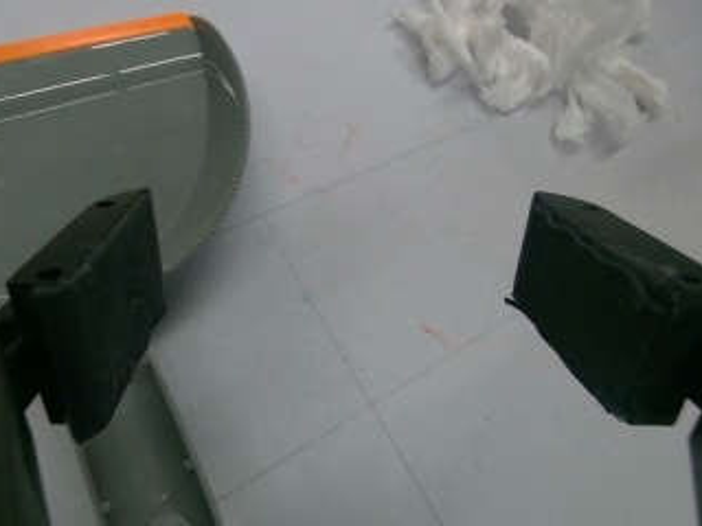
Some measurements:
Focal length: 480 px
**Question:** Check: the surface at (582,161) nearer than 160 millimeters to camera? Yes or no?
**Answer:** no

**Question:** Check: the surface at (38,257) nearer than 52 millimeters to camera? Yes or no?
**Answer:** no

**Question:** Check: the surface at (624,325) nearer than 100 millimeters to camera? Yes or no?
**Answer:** yes

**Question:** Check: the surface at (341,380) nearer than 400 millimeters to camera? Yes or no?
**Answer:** yes

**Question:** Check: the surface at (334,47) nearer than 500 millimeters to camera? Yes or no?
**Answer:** yes

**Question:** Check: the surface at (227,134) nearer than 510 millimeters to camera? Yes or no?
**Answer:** yes

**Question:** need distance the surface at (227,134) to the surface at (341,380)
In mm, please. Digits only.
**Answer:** 120

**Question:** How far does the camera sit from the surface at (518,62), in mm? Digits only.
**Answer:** 259

